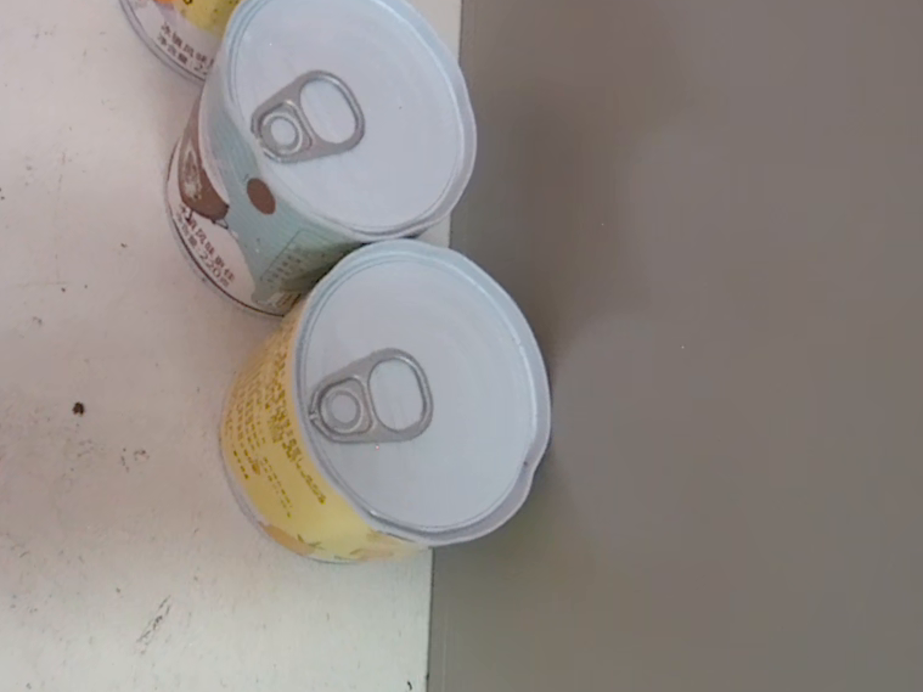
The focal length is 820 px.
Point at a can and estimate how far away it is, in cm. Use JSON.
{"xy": [384, 423], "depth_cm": 20.4}
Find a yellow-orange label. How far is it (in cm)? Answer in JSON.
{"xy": [304, 510], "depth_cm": 21.4}
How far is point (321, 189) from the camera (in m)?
0.21
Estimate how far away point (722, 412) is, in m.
0.17
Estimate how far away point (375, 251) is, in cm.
21.1
